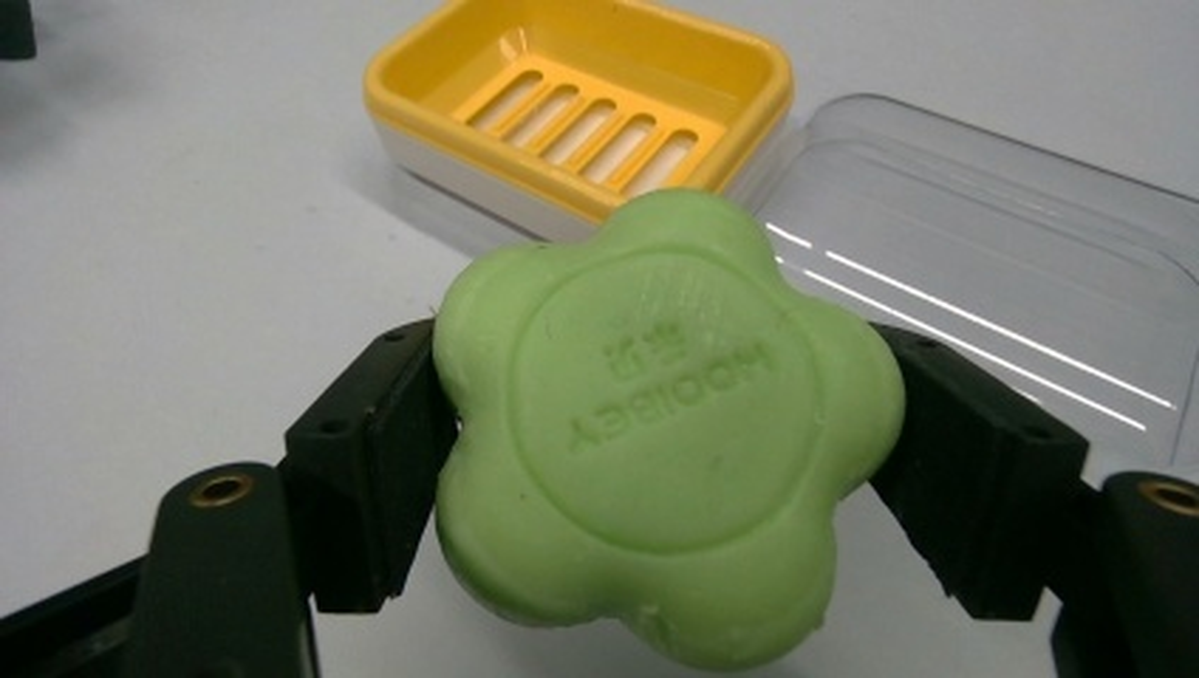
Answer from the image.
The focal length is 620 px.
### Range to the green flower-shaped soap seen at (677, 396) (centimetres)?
Estimated at 6.9 centimetres.

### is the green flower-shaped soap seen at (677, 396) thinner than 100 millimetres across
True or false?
True

